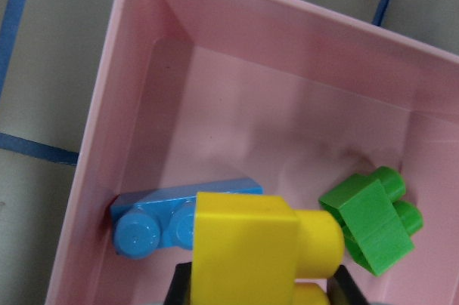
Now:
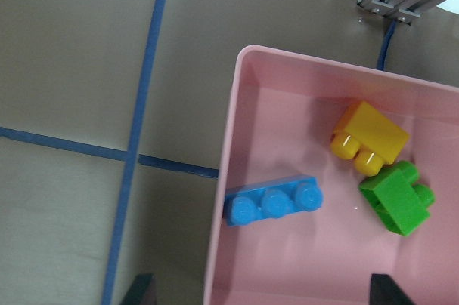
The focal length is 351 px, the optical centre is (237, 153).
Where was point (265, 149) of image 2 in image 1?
[195, 137]
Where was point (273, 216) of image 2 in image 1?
[185, 245]
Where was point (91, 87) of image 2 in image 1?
out of view
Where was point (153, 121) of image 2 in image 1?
[23, 81]
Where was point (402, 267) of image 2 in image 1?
out of view
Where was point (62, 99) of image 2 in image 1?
out of view
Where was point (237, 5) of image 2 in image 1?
out of view
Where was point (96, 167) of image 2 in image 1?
out of view
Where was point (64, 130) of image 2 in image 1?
out of view
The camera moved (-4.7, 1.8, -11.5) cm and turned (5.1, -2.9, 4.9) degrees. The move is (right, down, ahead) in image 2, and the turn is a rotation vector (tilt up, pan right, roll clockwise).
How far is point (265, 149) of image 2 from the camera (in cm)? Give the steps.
Same point in image 1: (195, 137)
Lens distortion: small
Corrected for the turn = (195, 137) rotated by (-5.1, 2.9, -4.9) degrees = (213, 171)
Shift in x = 213 - 265 = -52 px
Pixels from centre = 213 - 237 = -24 px
Depth = (focal length * move right - pixels from centre * move ahead) / shift = (351 * (-4.7) - (-24) * (-11.5)) / (-52) = (-1649.7 - 276) / (-52) = -1925.7 / (-52) = 37.0 cm
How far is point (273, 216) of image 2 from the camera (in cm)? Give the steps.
Same point in image 1: (185, 245)
Lens distortion: small
Corrected for the turn = (185, 245) rotated by (-5.1, 2.9, -4.9) degrees = (211, 282)
Shift in y = 282 - 216 = 66 px
Pixels from centre = 282 - 153 = 129 px
Depth = (focal length * move down - pixels from centre * move ahead) / shift = (351 * 1.8 - 129 * (-11.5)) / 66 = (631.8 - (-1483.5)) / 66 = 2115.3 / 66 = 32.1 cm
